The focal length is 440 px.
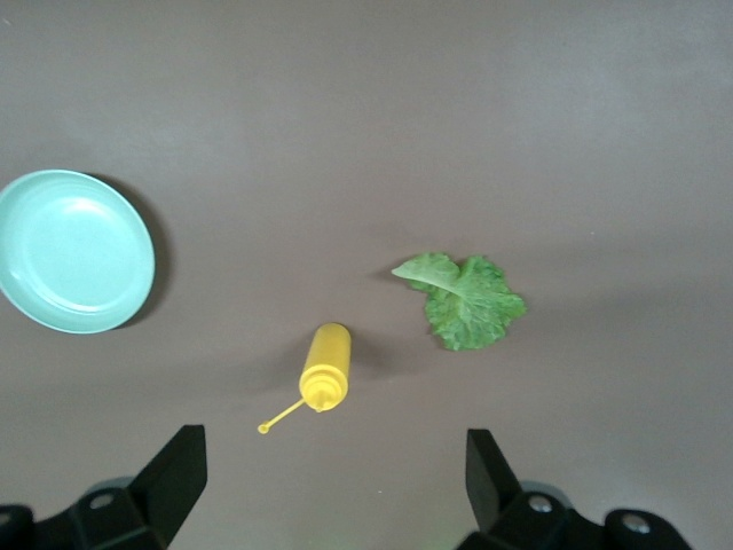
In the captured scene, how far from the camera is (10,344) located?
57.8 cm

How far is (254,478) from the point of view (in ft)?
2.038

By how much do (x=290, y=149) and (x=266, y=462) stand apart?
0.422 metres

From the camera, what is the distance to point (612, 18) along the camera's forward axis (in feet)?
1.596

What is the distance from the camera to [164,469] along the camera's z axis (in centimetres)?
12.0

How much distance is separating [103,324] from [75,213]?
0.139 meters

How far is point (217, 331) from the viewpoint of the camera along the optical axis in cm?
57.2

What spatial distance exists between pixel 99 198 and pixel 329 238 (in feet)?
0.912

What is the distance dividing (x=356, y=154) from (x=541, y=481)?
513mm

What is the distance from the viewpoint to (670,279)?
0.552 m

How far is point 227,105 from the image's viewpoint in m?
0.509

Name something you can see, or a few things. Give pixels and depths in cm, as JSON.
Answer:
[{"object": "mint-green plate", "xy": [75, 253], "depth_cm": 54.3}, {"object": "yellow squeeze bottle", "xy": [323, 367], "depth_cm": 43.6}, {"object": "green lettuce leaf", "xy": [464, 300], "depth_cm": 53.9}]

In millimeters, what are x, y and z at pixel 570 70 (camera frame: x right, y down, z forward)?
(229, -234, 498)

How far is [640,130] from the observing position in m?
0.512

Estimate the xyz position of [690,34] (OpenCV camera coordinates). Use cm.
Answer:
(35.7, -27.0, 49.0)

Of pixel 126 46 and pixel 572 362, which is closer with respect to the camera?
pixel 126 46

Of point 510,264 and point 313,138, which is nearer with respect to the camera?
point 313,138

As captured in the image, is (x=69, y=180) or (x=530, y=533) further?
(x=69, y=180)
